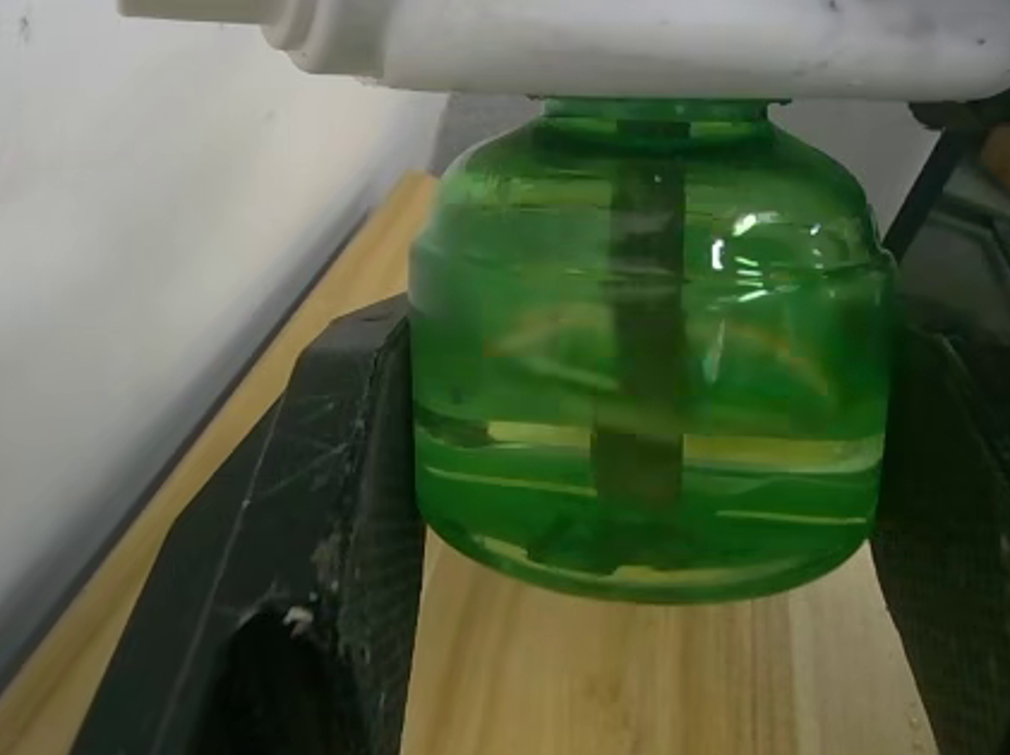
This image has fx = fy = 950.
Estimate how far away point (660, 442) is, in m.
0.07
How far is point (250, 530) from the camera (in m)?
0.06
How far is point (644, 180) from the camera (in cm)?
7.1
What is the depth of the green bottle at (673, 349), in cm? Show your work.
Physical span ≈ 3.8 cm
Edge pixels: (413, 349), (888, 349)
Apparent span = 888 - 413 = 475 px
Distance = focal length × physical span / apparent span = 950 × 3.8 / 475 = 7.6 cm
